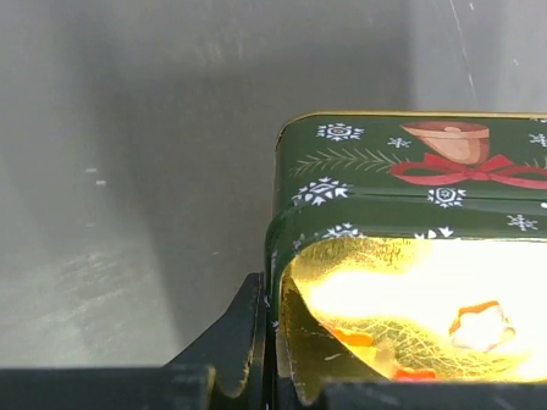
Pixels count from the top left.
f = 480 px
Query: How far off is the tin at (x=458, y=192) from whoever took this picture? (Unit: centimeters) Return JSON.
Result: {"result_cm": 9.9}
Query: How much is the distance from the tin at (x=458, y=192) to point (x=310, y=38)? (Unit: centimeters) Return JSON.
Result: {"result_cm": 10.5}
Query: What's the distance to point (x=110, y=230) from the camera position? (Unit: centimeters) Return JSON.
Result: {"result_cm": 16.5}
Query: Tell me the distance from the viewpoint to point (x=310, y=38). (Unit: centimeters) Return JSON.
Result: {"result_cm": 18.1}
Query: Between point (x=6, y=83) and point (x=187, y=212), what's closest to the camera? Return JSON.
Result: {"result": "point (x=6, y=83)"}
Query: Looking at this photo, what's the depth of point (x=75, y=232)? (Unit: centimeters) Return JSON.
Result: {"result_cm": 16.0}
